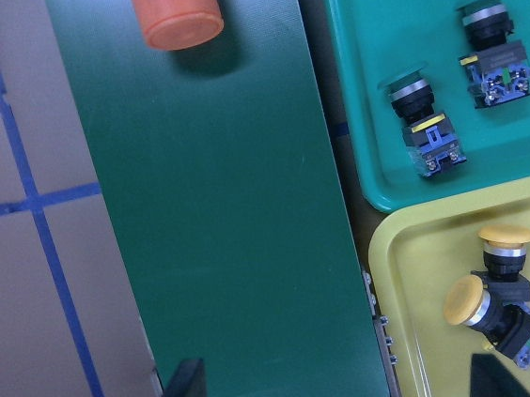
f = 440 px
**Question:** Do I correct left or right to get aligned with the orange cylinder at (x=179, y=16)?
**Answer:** Left

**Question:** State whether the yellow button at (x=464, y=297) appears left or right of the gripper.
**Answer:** Right

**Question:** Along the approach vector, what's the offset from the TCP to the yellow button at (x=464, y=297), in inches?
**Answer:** 5.4 inches

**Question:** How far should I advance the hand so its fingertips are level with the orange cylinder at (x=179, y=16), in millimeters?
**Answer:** 89 millimeters

